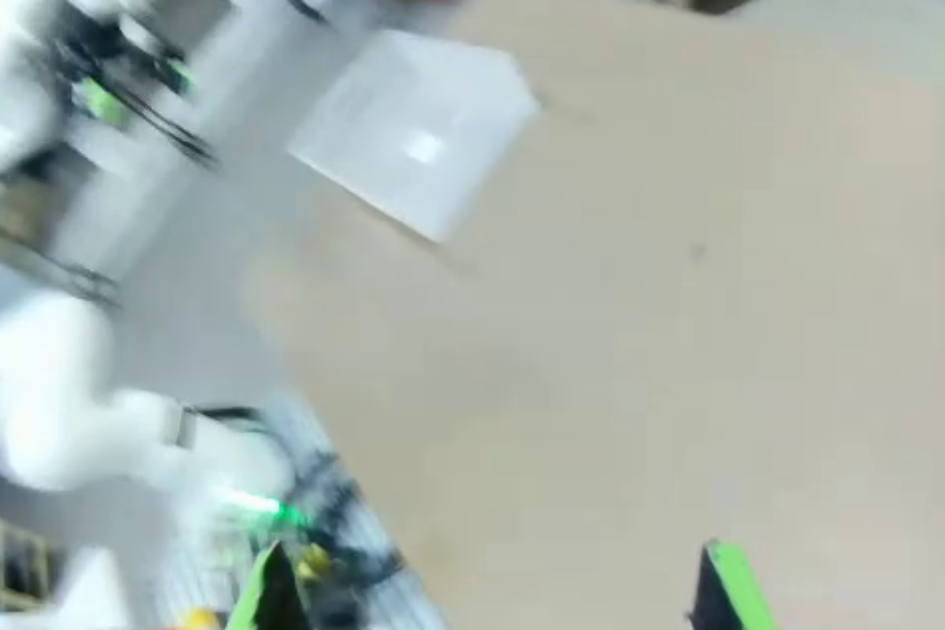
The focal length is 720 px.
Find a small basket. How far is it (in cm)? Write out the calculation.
Location: (417, 136)
Opposite edges: (361, 198), (470, 46)
Span in the image = √((470 - 361)² + (198 - 46)²) = 187 px
Actual span ≈ 23.0 cm
Depth = focal length × actual span / span in the image = 720 × 23.0 / 187 = 88.6 cm
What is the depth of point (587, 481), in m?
0.534
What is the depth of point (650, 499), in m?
0.496
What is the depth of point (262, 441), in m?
0.976
